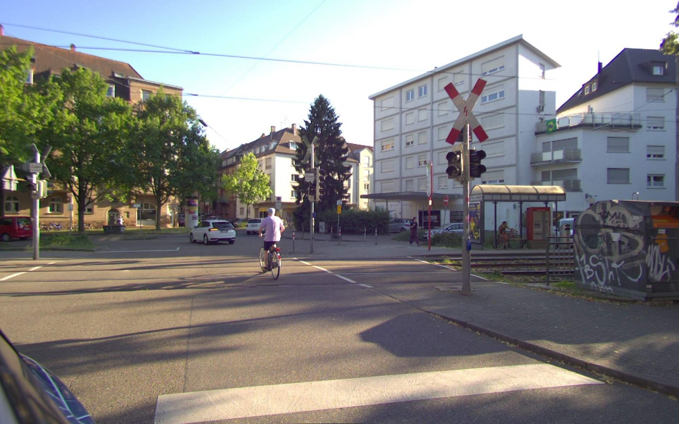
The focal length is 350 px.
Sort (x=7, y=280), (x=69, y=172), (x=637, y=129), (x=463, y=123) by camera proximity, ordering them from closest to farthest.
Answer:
(x=463, y=123)
(x=7, y=280)
(x=69, y=172)
(x=637, y=129)

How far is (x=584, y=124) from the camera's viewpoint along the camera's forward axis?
110 ft

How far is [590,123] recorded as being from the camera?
3370 centimetres

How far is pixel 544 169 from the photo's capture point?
1445 inches

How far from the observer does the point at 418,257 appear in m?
13.5

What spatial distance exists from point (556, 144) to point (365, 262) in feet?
109

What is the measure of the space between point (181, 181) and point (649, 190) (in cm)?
4510

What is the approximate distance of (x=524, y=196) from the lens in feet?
52.4

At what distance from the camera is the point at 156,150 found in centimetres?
3139

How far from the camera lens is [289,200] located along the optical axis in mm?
60775

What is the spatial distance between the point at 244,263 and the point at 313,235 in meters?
19.2

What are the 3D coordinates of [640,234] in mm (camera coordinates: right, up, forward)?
(5387, -398, 6211)

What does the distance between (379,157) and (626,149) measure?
27653mm

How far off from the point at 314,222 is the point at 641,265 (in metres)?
30.1

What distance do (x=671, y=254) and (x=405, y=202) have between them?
41069 millimetres

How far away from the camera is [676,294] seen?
6.12 metres

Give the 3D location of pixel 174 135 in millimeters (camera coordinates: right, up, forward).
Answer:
(-15187, 6998, 33533)

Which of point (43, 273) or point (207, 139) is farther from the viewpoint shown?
point (207, 139)

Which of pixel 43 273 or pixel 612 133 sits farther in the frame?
pixel 612 133

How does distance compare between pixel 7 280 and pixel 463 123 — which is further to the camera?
pixel 7 280

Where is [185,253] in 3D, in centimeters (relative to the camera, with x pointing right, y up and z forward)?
(-632, -176, 1500)

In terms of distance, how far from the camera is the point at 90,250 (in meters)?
17.0

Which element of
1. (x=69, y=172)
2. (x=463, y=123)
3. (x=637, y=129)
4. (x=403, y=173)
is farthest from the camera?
(x=403, y=173)
